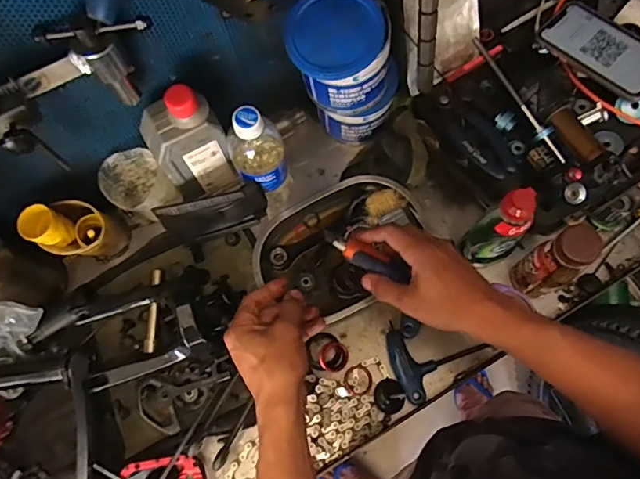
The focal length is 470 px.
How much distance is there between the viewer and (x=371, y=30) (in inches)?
18.79

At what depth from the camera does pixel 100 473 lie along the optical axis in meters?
0.506

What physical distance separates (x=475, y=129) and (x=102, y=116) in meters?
0.434

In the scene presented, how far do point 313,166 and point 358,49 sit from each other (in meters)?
0.201

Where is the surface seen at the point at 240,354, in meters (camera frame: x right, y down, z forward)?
(-0.076, 0.109, 0.453)

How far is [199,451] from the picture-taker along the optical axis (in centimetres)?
54.8

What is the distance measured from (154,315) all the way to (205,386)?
0.351ft

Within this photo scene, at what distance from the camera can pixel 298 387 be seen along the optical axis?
0.437m

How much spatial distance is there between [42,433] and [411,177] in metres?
0.534

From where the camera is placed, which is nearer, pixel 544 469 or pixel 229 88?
pixel 544 469

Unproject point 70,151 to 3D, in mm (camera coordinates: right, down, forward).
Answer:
(-268, -95, 523)

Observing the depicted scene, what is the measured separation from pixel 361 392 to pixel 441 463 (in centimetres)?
11.5

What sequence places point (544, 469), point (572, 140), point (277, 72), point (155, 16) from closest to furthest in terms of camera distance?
point (544, 469), point (155, 16), point (572, 140), point (277, 72)

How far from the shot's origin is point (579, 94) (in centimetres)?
57.7

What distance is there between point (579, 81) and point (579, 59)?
0.090ft

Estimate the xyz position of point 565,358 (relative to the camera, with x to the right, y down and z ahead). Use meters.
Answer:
(0.210, 0.101, 0.394)

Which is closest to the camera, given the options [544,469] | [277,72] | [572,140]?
[544,469]

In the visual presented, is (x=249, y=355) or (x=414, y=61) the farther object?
(x=414, y=61)

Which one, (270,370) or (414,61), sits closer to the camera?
(270,370)

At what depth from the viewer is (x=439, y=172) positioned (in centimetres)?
61.9

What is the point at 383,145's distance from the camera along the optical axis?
0.601 metres

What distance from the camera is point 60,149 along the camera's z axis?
20.22 inches

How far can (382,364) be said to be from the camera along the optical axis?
1.832 feet
